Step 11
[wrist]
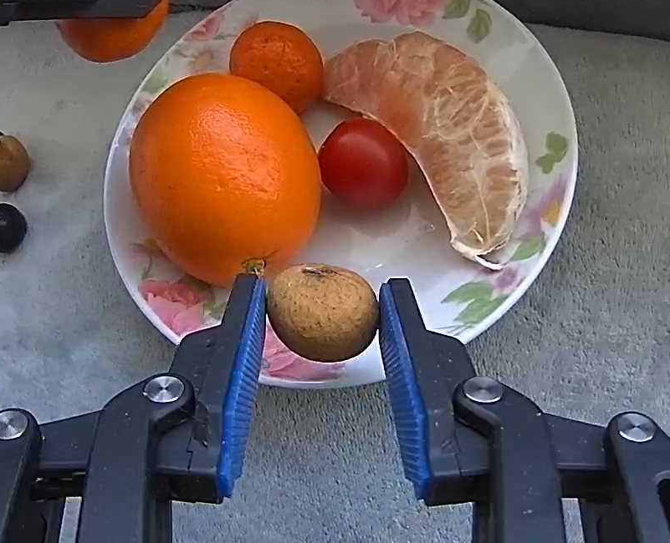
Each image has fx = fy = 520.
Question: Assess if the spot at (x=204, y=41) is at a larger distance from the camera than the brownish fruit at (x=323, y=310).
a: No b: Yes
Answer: b

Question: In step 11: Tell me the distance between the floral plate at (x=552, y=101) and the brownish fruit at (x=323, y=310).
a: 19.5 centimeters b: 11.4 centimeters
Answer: b

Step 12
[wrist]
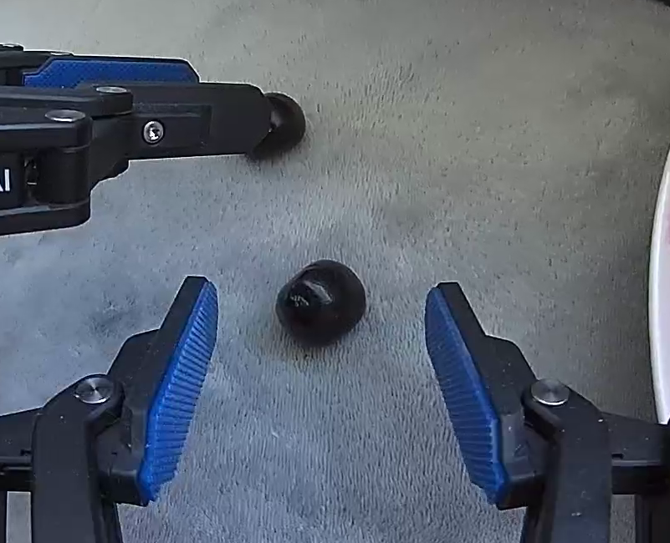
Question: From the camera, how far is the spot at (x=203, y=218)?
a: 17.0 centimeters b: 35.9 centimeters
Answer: a

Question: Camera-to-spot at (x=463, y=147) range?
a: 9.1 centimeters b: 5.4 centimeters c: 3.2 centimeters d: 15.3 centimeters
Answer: d

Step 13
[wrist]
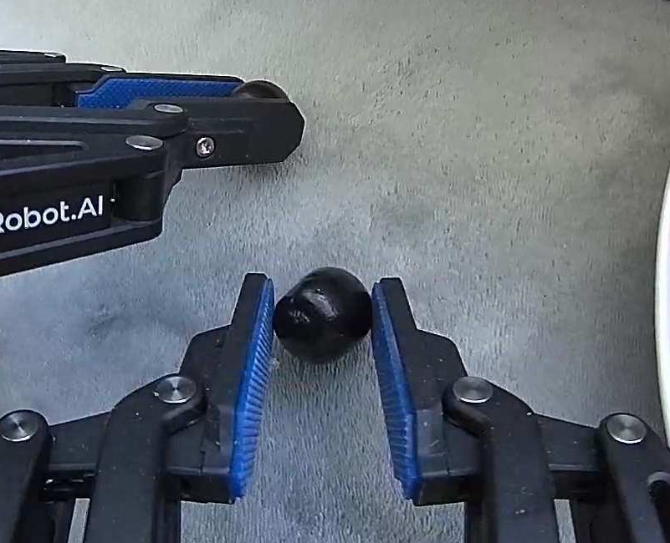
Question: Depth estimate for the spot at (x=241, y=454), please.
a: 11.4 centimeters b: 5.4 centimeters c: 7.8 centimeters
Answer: c

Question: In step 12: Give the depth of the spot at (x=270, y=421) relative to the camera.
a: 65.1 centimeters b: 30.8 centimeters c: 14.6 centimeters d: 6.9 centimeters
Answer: c

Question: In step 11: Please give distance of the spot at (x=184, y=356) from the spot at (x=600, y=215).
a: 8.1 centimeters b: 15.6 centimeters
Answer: b

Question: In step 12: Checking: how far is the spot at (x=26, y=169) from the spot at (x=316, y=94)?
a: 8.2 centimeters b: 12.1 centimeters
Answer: b

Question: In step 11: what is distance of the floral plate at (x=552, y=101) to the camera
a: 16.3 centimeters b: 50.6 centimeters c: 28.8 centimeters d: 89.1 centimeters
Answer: a

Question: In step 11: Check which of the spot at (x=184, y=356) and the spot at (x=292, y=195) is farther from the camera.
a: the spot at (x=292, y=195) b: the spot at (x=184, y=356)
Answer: a

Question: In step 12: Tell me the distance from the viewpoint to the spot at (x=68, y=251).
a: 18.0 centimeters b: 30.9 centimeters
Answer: a

